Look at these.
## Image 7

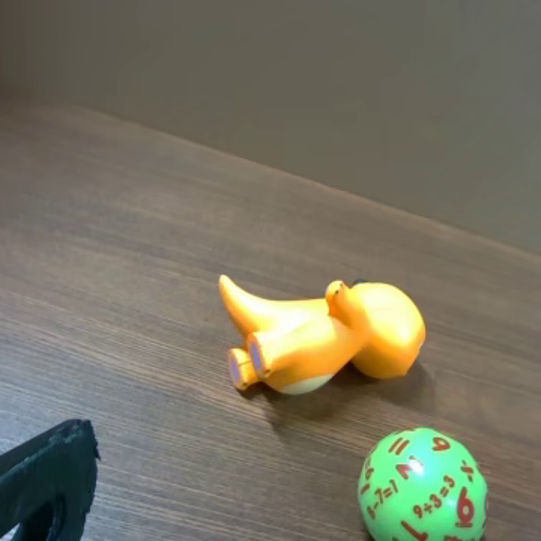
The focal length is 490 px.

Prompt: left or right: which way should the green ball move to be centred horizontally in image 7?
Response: left

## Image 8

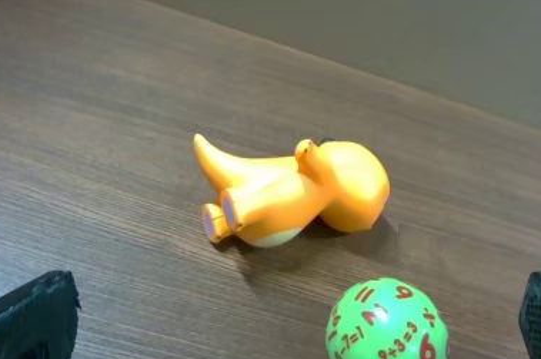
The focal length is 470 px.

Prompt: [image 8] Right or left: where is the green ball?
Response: right

